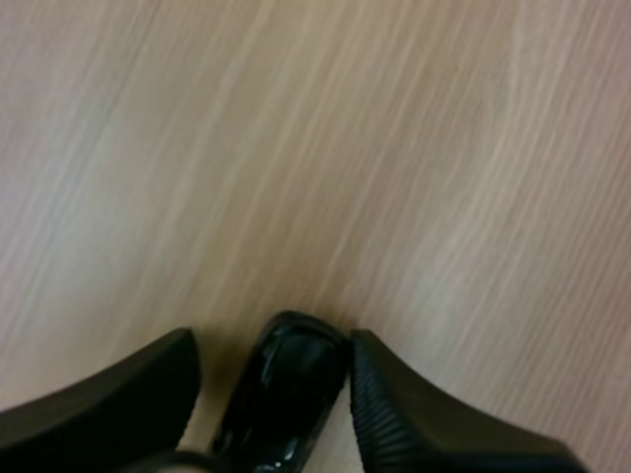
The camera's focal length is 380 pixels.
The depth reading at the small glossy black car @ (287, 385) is 10.7 cm.
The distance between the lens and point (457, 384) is 12.2 cm.
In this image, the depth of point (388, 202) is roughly 11.4 cm.
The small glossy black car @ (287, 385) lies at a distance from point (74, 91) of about 10.0 cm.
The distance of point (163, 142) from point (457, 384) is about 11.7 cm.
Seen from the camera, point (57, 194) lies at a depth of 10.7 cm.
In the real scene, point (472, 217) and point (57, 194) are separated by 12.1 cm, point to point.
